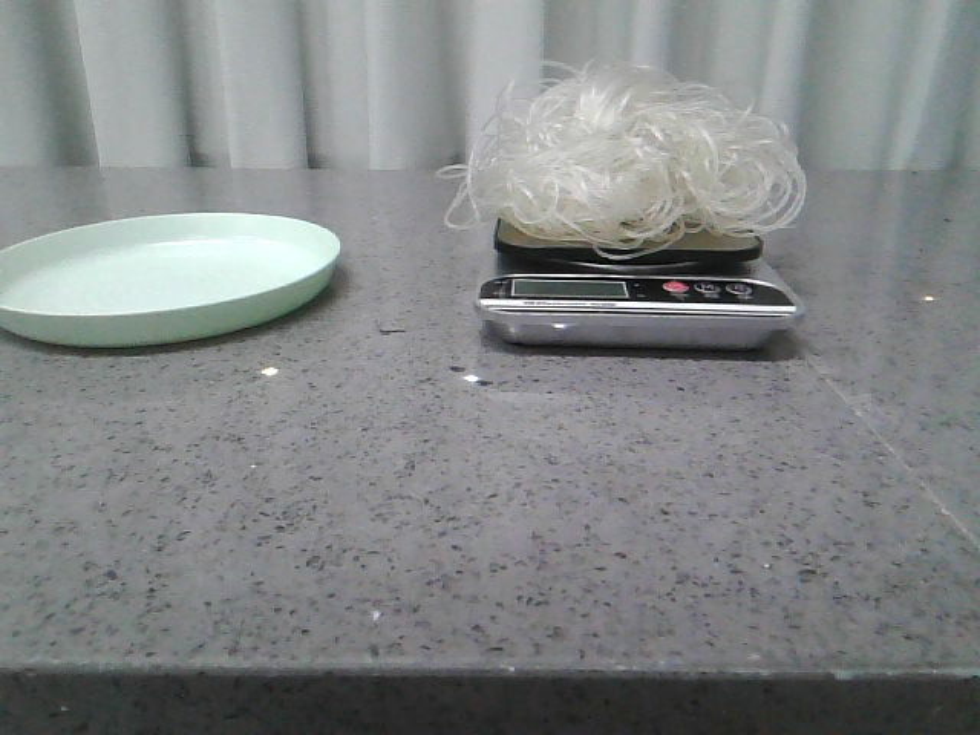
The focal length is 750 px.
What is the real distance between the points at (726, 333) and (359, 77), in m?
0.591
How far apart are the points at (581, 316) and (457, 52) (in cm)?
56.2
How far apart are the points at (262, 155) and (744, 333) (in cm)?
59.1
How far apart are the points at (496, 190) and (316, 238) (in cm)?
13.3
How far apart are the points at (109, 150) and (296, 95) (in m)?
0.195
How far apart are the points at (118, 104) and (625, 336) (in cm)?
63.9
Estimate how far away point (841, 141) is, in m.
0.816
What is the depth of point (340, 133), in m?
0.806
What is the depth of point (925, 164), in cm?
76.1
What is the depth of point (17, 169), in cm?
77.5
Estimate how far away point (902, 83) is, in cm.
74.3
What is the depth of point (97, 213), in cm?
87.5
